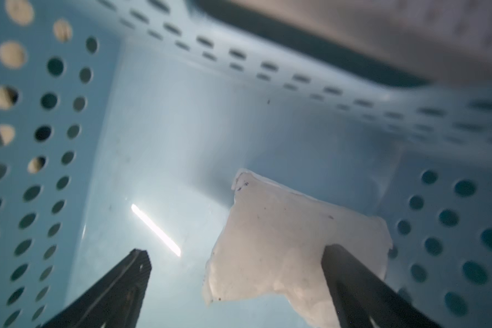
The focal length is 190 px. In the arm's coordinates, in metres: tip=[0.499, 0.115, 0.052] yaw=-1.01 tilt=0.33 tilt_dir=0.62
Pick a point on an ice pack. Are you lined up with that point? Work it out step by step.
Ice pack: pixel (275, 243)
Spot straight below the gripper: (232, 261)
Gap right in the image ≈ 0.022 m
Gap up in the image ≈ 0.009 m
Image right, in the arm's axes = (cos(yaw), sin(yaw)) = (cos(-1.01), sin(-1.01)) = (0.532, -0.847)
Image up, in the arm's axes = (-sin(yaw), cos(yaw)) = (0.847, 0.532)
Move = gap right × image right + gap up × image up = 0.022 × (0.532, -0.847) + 0.009 × (0.847, 0.532) = (0.019, -0.014) m
New position = tip + move = (0.499, 0.115) + (0.019, -0.014) = (0.518, 0.101) m
Distance to move = √(0.019² + (-0.014)²) = 0.024 m
Lined up (within 0.02 m)? 0.024 ≥ 0.02, so no
